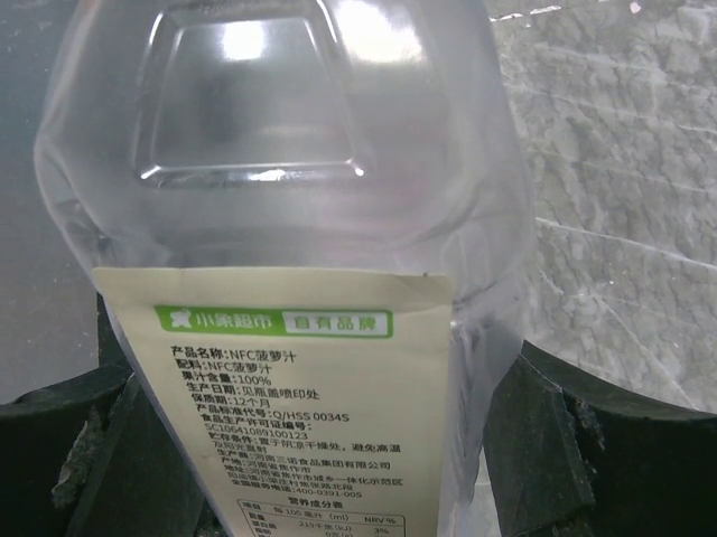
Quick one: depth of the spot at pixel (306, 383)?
Roughly 7.0 cm.
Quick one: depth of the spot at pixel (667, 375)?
Roughly 24.3 cm.
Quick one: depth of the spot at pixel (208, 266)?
Roughly 6.2 cm.
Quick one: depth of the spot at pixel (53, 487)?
Roughly 6.2 cm.
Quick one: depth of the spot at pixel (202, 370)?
Roughly 7.1 cm.
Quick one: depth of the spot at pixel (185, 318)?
Roughly 6.6 cm.
